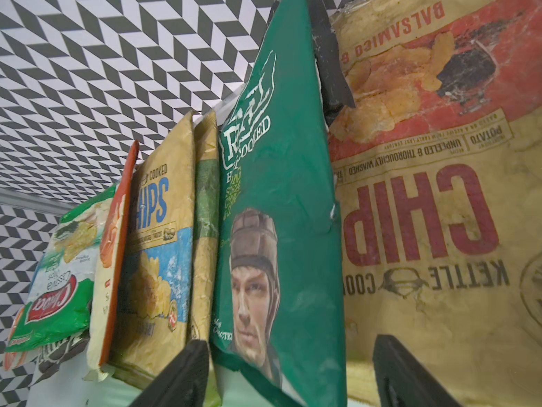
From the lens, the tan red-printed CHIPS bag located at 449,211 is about 137 mm away.
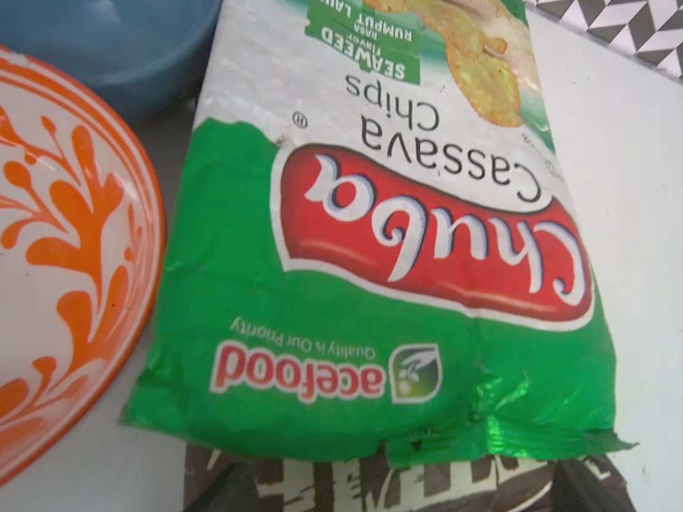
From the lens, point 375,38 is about 182 mm away.
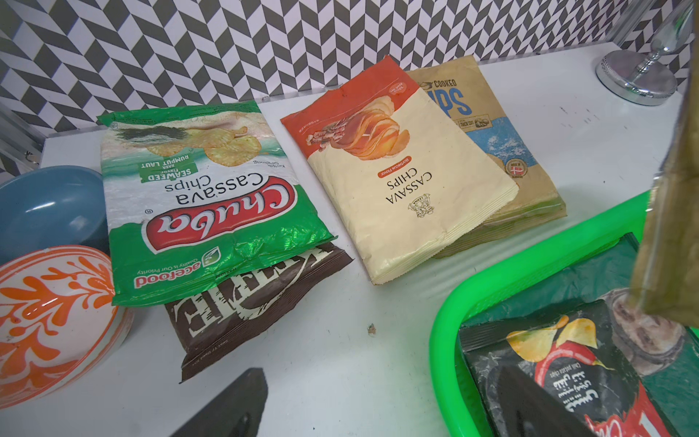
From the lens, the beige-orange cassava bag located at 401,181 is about 314 mm away.
